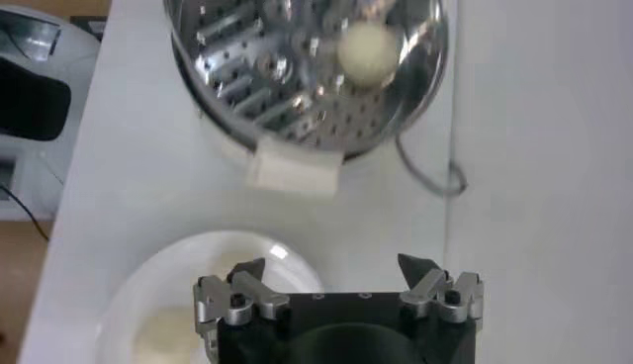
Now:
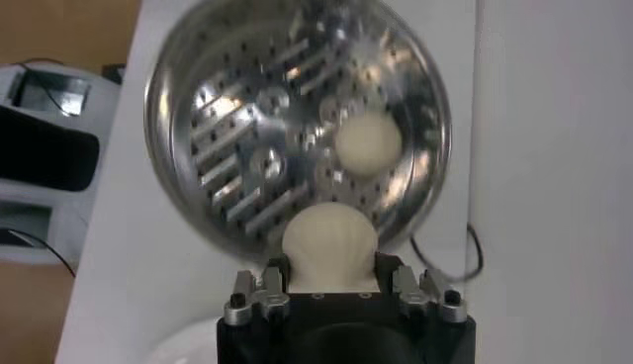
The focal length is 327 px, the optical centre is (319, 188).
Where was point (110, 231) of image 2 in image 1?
[100, 147]
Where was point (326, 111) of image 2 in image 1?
[329, 24]
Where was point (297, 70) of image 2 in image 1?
out of view
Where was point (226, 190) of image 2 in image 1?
[233, 86]
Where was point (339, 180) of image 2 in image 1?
[341, 84]
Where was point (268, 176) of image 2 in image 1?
[273, 74]
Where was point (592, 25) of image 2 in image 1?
out of view
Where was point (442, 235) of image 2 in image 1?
[426, 169]
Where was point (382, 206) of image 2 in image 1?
[380, 114]
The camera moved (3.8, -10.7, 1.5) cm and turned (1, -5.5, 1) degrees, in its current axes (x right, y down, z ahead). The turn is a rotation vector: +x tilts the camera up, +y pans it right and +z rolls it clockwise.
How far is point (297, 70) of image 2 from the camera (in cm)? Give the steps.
Same point in image 1: out of view, so can't triangulate
Estimated depth: about 38.6 cm
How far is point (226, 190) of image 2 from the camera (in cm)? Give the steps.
Same point in image 1: (233, 86)
Lens distortion: small
With the camera's turn undone = (233, 86) rotated by (-1, 5.5, -1) degrees = (265, 95)
Disparity in y = 95 - 190 = -95 px
Pixels from centre = 95 - 188 = -93 px
Depth = (focal length * move down - pixels from centre * move ahead) / disparity = (327 * (-10.7) - (-93) * 1.5) / (-95) = (-3498.9 - (-139.5)) / (-95) = -3359.4 / (-95) = 35.4 cm
